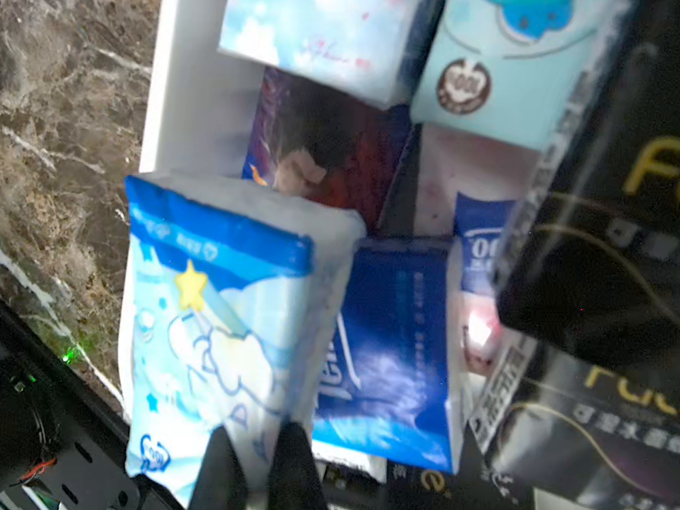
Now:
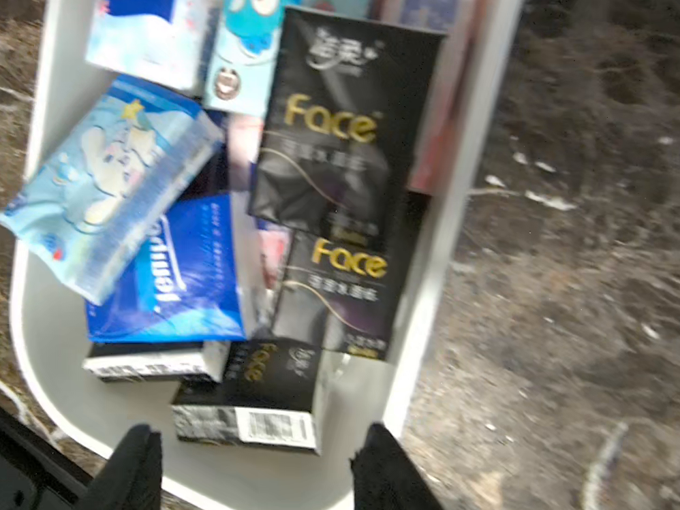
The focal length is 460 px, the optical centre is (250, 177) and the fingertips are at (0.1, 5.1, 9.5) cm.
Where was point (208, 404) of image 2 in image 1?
out of view
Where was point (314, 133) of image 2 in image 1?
out of view
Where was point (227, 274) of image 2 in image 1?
[432, 381]
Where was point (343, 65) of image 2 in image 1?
out of view
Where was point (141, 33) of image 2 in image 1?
[310, 9]
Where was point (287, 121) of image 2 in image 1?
[627, 187]
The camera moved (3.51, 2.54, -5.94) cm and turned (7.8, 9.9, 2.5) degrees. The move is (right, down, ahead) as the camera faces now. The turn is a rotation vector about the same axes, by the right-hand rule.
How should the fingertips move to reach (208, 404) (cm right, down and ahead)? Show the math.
Same point in image 1: out of view, so can't triangulate
Depth: about 18.9 cm
Right of the camera: about -1.7 cm
Down from the camera: about 8.7 cm
From the fingertips = (right, down, depth) - fingertips = (-1.7, 8.7, 18.9) - (0.1, 5.1, 9.5) = (-1.8, 3.6, 9.4) cm
Is that point where the fingertips would close? no
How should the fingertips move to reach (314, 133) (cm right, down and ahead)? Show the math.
Same point in image 1: out of view, so can't triangulate
Depth: about 13.9 cm
Right of the camera = (x - centre x) * depth / focal length = (314 - 250) * 13.9 / 460 = 1.9 cm
Down from the camera = (y - centre y) * depth / focal length = (133 - 177) * 13.9 / 460 = -1.3 cm
From the fingertips = (right, down, depth) - fingertips = (1.9, -1.3, 13.9) - (0.1, 5.1, 9.5) = (1.8, -6.4, 4.4) cm
Is that point where the fingertips would close? no
